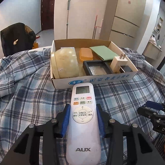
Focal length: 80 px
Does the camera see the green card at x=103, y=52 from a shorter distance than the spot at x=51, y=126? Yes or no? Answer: No
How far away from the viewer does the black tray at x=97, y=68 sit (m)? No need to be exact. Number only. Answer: 0.22
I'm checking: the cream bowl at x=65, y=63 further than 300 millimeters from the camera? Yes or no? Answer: No
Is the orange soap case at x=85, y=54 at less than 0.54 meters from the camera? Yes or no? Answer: Yes
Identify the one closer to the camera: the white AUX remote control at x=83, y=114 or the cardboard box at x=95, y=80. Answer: white AUX remote control
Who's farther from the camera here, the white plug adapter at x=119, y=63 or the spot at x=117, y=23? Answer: spot at x=117, y=23
